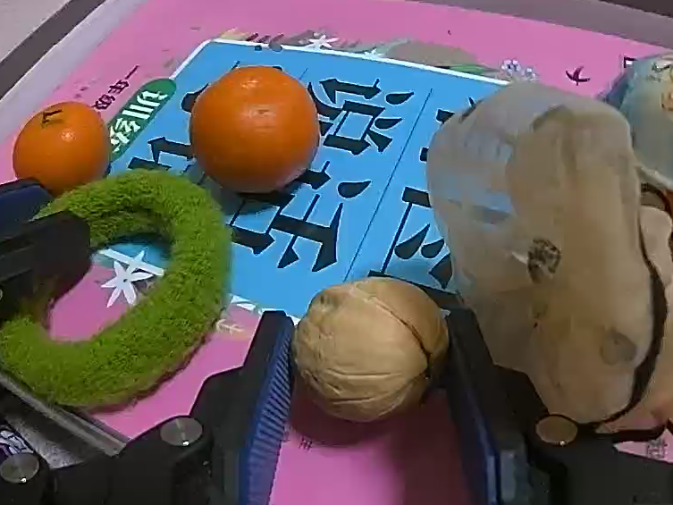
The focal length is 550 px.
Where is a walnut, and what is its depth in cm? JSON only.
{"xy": [370, 347], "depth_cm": 10.1}
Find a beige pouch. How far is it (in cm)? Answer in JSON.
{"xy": [601, 259], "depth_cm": 7.6}
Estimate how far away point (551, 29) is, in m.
0.222
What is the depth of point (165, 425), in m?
0.077
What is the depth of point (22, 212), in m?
0.146
